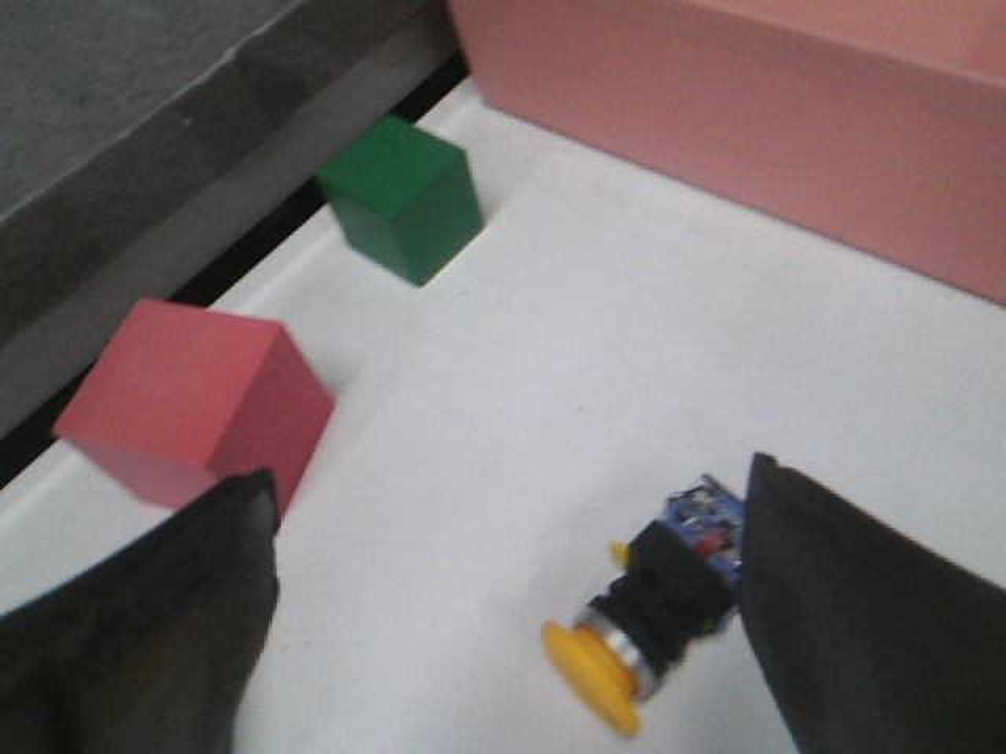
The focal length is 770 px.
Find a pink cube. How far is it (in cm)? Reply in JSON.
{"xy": [197, 396], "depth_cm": 26.1}
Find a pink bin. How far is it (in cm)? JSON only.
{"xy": [851, 118], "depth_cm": 28.0}
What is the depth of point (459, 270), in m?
0.360
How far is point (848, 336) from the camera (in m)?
0.308
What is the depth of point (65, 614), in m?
0.068
